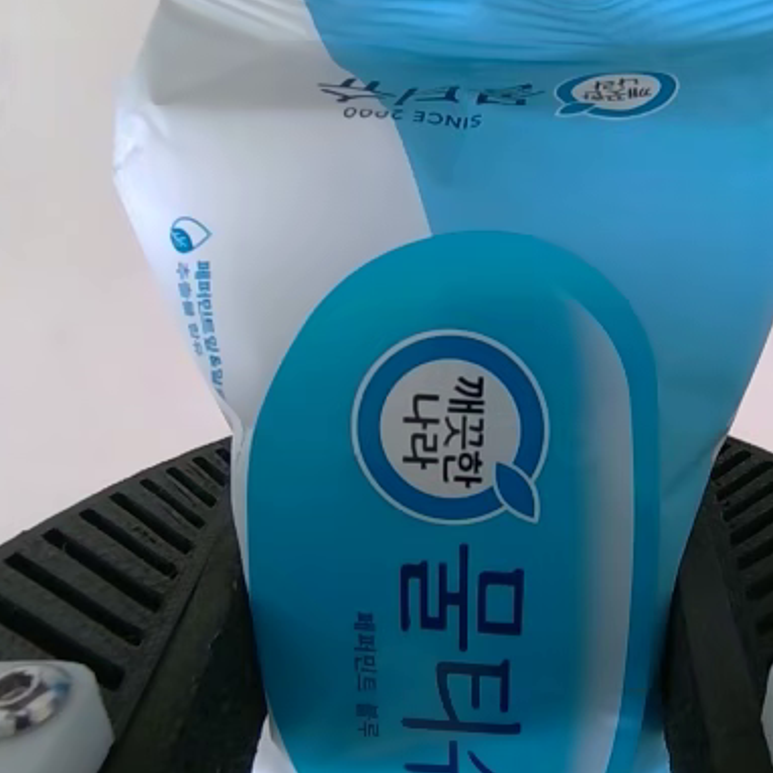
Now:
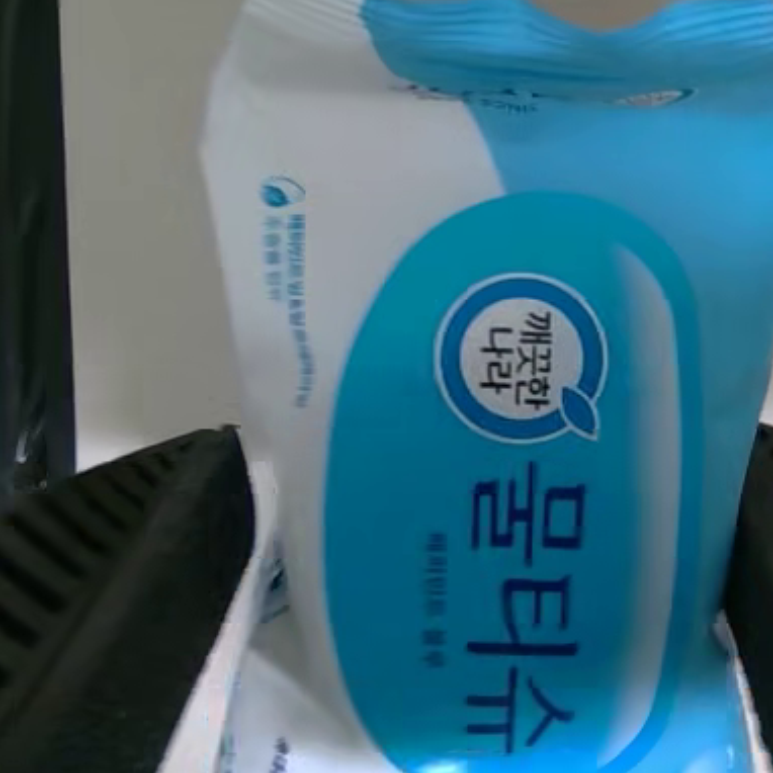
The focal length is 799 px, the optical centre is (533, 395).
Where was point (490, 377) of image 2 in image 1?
moved
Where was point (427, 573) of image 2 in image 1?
moved
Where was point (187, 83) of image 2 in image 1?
out of view
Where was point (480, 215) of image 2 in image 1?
moved
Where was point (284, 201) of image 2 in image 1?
moved
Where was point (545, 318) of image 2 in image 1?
moved
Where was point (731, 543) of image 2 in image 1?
on the gripper
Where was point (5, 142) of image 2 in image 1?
out of view
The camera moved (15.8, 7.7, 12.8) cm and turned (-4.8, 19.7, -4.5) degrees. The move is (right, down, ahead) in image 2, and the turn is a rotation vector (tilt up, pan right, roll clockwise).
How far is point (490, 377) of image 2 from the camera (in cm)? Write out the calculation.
In image 1: it moved, so can't triangulate
Estimated depth ≈ 8.5 cm
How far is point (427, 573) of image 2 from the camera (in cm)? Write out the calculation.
In image 1: it moved, so can't triangulate
Estimated depth ≈ 8.9 cm
